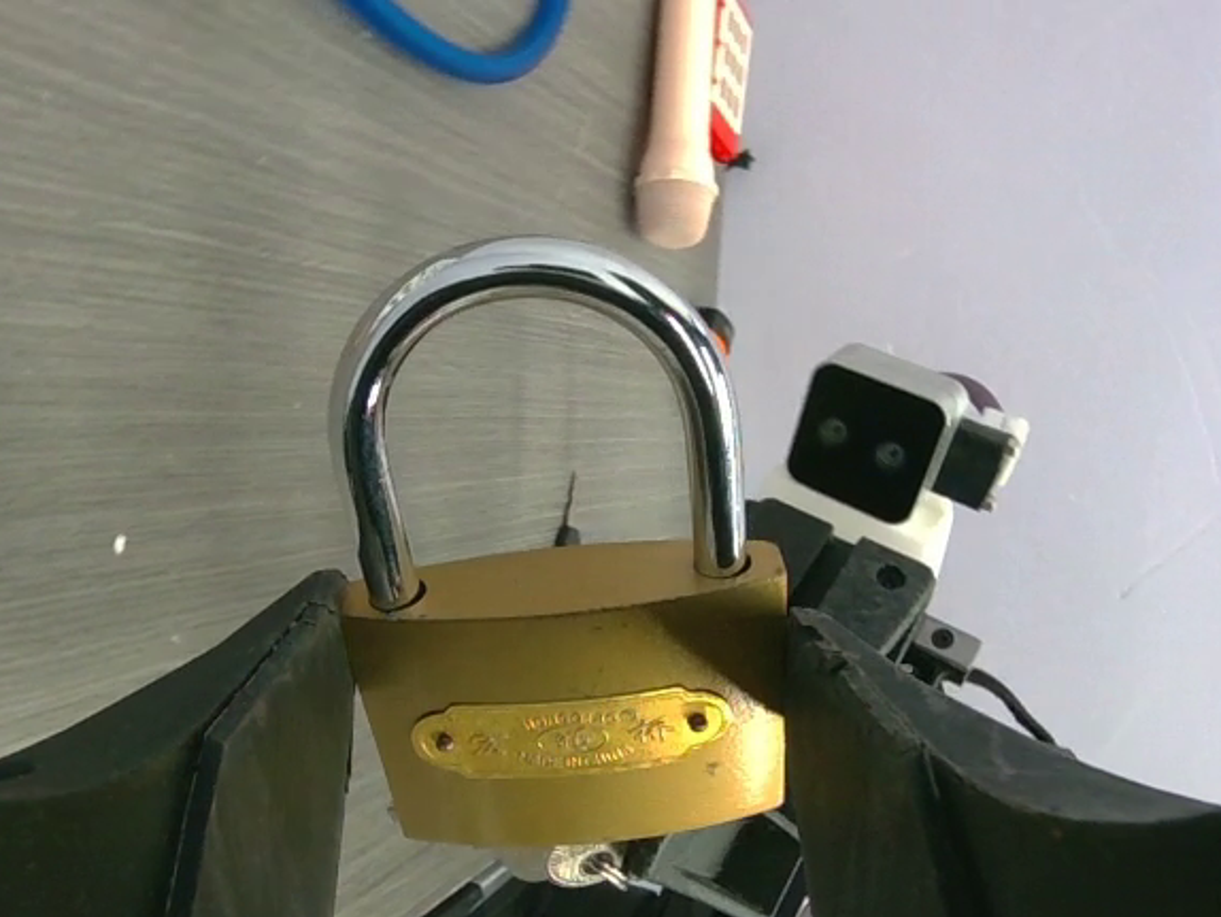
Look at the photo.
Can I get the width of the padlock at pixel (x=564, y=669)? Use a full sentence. The real width of the padlock at pixel (x=564, y=669) is roughly 2.2 inches.
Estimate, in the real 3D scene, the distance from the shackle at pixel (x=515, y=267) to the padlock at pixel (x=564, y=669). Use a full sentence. The distance of the shackle at pixel (x=515, y=267) from the padlock at pixel (x=564, y=669) is about 2.2 inches.
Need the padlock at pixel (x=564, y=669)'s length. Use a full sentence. The longest visible dimension of the padlock at pixel (x=564, y=669) is 3.4 inches.
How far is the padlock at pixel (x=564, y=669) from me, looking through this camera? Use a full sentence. From the lens, the padlock at pixel (x=564, y=669) is about 5.1 inches away.
